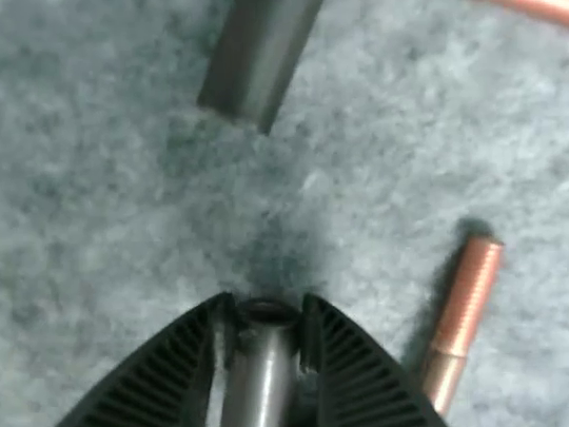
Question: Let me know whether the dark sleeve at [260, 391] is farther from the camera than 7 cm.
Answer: yep

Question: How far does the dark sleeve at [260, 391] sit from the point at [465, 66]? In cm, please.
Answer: 8.9 cm

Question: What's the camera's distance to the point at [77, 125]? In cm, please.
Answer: 11.9 cm

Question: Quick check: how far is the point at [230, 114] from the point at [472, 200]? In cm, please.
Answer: 6.1 cm

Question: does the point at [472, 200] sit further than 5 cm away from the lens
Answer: yep

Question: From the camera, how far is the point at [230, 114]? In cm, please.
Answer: 10.5 cm

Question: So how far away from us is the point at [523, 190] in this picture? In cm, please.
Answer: 11.5 cm

